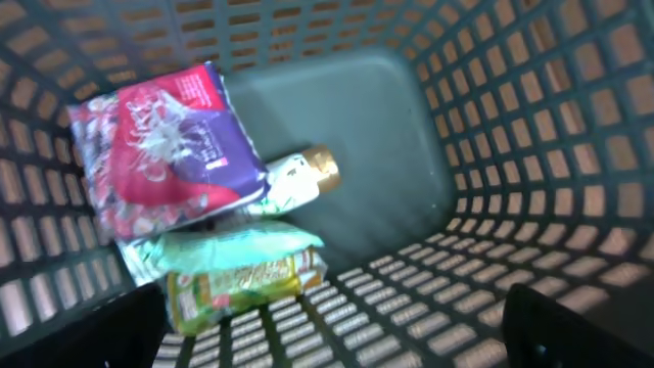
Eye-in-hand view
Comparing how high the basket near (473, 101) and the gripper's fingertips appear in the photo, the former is higher.
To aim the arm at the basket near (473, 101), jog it 14.7 cm right and 0.1 cm up.
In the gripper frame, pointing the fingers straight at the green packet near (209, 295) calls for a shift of 9.6 cm left and 12.7 cm down.
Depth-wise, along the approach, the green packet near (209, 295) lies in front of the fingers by 13.1 cm.
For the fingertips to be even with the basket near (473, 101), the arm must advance 26.8 cm.
